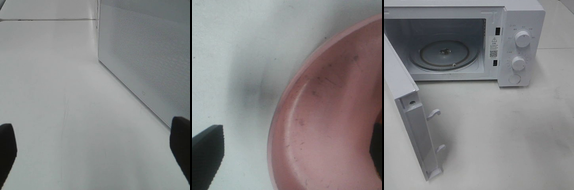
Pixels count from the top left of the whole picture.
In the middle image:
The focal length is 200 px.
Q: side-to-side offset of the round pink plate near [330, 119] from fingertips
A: right: 1.0 in
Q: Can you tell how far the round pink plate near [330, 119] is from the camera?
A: 5.9 in
